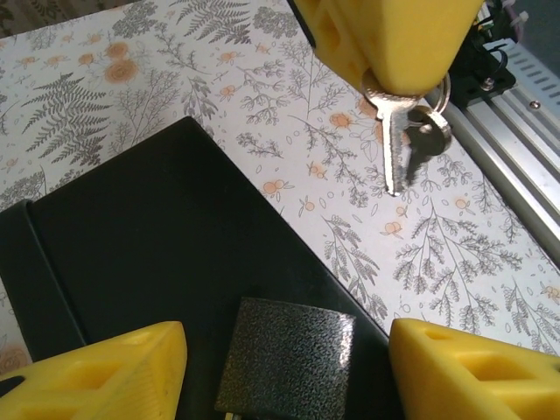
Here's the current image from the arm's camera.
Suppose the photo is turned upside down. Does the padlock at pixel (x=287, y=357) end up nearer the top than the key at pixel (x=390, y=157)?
Yes.
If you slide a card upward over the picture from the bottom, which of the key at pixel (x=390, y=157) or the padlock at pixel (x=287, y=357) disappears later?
The key.
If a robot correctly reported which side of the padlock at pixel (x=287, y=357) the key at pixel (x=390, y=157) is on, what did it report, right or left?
Right.
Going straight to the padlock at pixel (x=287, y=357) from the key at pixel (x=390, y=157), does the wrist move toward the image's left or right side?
Left.
